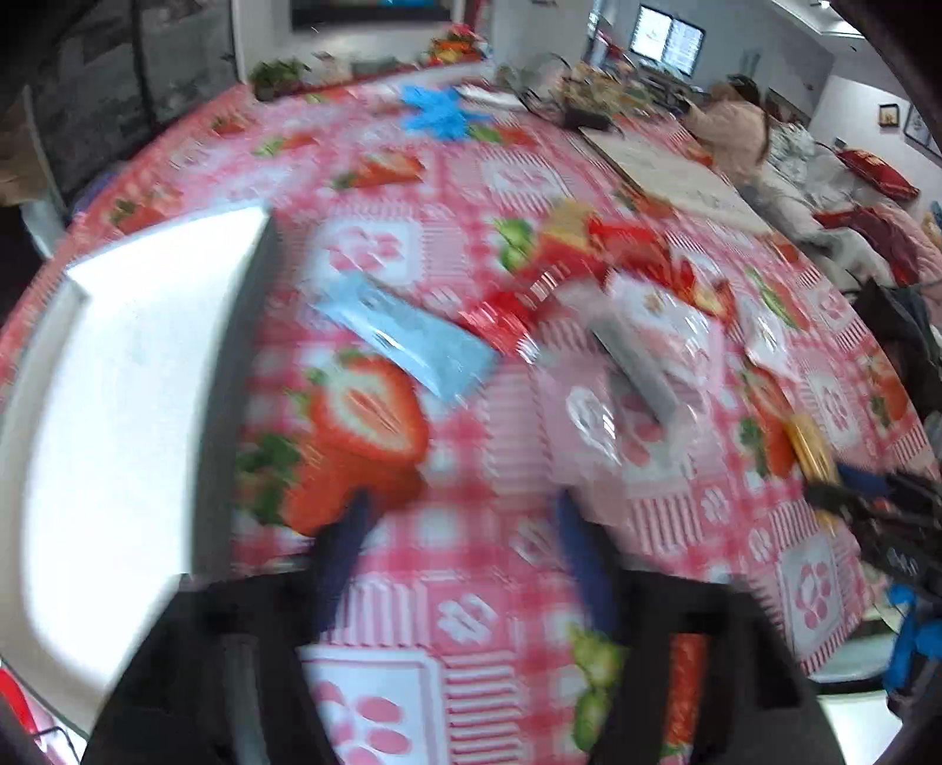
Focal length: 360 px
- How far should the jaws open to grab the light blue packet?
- 28 millimeters
